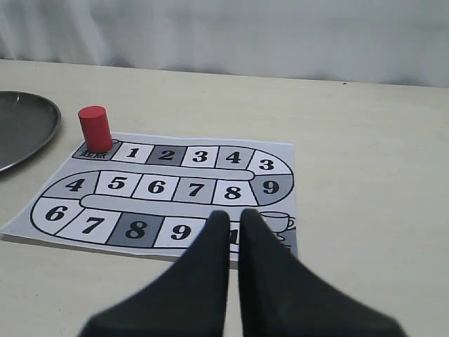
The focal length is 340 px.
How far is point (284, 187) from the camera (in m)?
0.418
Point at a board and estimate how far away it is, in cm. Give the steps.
Position in the image: (139, 198)
Edge pixels: (42, 188), (294, 203)
Apparent size = sqrt((294 - 42)^2 + (203 - 188)^2) = 252 px
Actual size: about 29.5 cm
Depth = focal length * actual size / apparent size = 340 * 29.5 / 252 = 39.8 cm
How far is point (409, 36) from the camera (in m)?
0.623
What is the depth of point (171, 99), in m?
0.611
